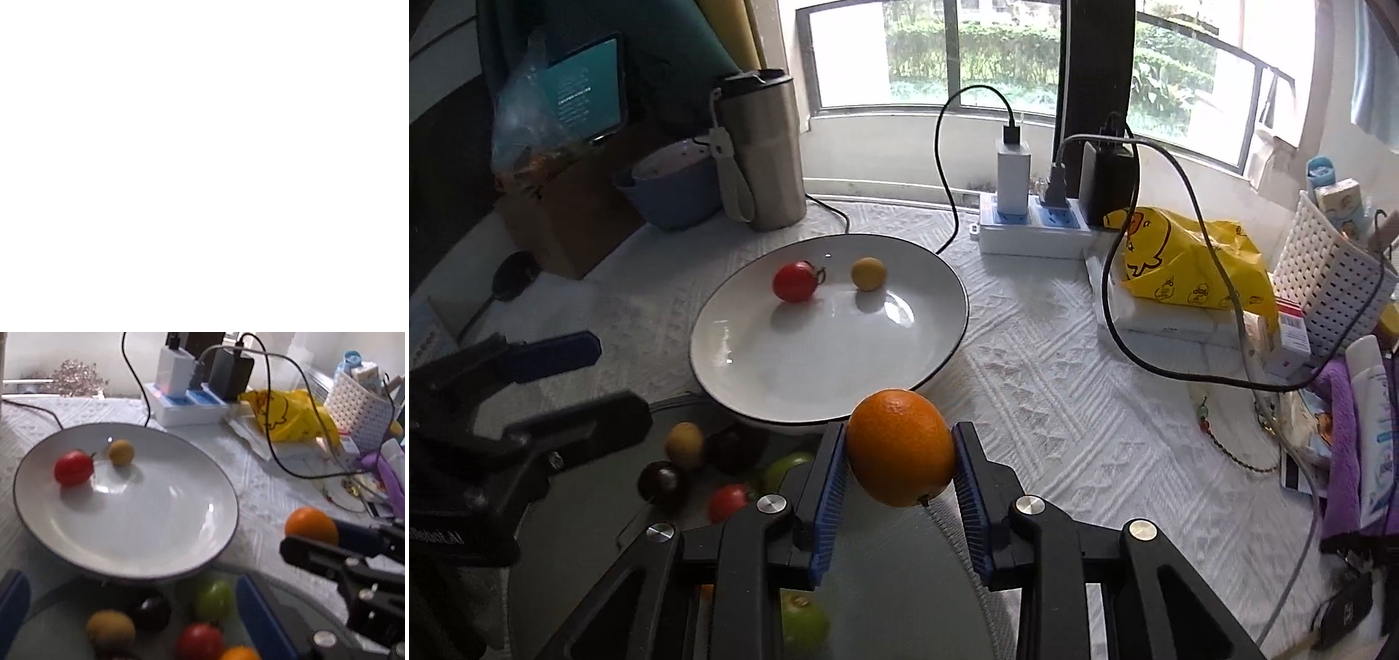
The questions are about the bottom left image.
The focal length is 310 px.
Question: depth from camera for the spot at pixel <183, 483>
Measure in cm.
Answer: That's 29 centimeters.

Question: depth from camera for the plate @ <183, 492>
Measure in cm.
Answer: That's 28 centimeters.

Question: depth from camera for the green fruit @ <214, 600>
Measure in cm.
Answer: That's 19 centimeters.

